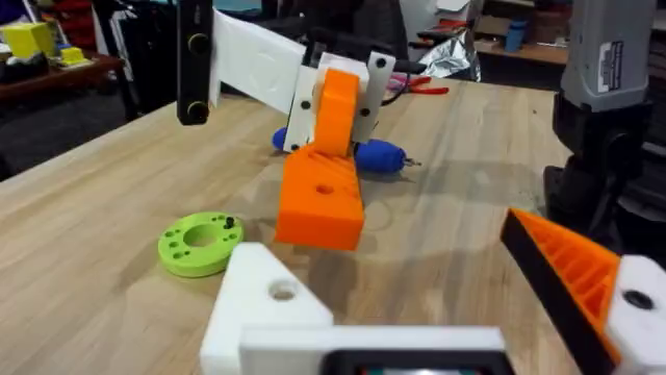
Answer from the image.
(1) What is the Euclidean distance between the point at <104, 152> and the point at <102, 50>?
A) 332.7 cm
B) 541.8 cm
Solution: A)
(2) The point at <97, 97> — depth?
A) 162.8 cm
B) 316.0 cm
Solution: B)
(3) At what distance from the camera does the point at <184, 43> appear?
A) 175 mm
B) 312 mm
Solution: B)
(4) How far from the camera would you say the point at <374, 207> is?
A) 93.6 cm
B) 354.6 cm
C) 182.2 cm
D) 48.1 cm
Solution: D)
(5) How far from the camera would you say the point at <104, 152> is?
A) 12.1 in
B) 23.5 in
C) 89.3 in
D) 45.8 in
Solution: B)
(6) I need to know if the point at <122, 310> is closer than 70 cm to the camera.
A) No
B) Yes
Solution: B)
